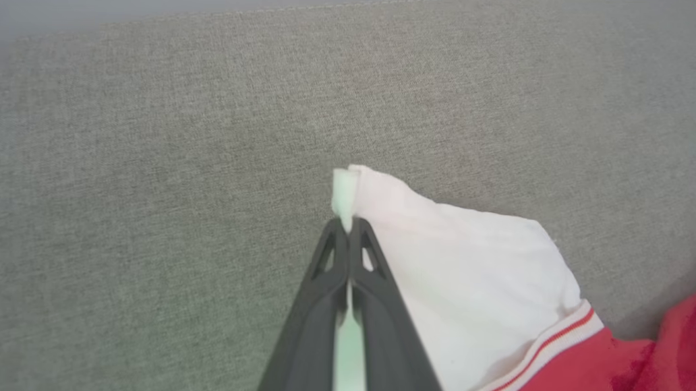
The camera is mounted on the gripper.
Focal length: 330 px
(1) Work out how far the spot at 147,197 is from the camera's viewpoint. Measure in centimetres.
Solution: 14.9 centimetres.
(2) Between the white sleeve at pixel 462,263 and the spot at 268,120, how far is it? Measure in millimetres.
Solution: 120 millimetres.
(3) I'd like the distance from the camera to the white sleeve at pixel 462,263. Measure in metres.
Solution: 0.162 metres.
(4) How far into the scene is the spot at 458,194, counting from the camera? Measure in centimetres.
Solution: 18.1 centimetres.
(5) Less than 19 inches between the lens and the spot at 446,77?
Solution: Yes.
